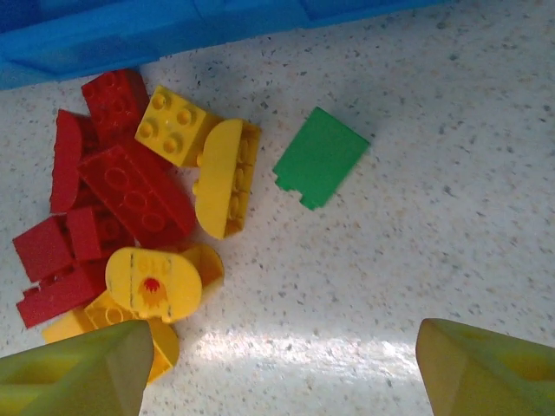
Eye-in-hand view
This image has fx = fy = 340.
Would a hand coming straight in from the left edge of the frame pass the red lego @ <43, 247>'s horizontal position before reaching the long green plastic brick @ <324, 151>'s? Yes
Tap the red lego @ <43, 247> on its left side, camera view. Does the red lego @ <43, 247> end up closer or farther, relative to the long green plastic brick @ <324, 151>? Closer
